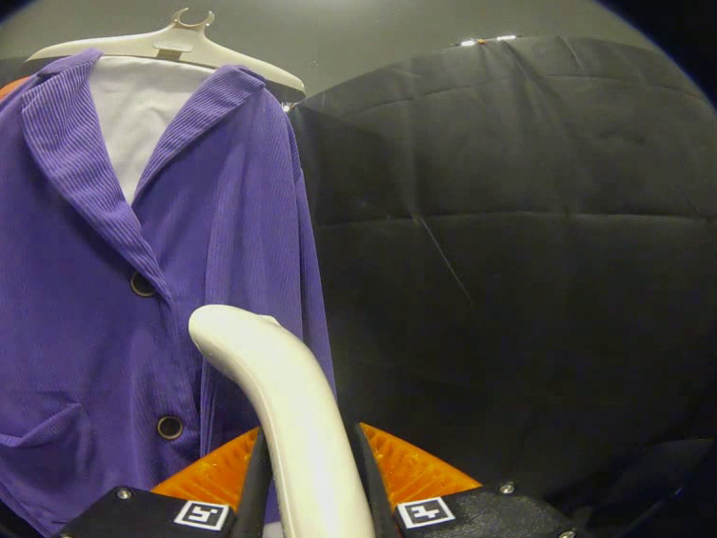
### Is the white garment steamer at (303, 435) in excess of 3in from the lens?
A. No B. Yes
B. Yes

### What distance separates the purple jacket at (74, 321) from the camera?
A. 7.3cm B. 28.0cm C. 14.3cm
C. 14.3cm

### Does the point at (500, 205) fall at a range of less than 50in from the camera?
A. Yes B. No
A. Yes

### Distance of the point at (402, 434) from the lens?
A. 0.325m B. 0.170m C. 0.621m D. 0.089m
C. 0.621m

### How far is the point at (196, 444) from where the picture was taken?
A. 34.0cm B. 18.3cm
B. 18.3cm

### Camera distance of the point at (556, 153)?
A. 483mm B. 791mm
A. 483mm

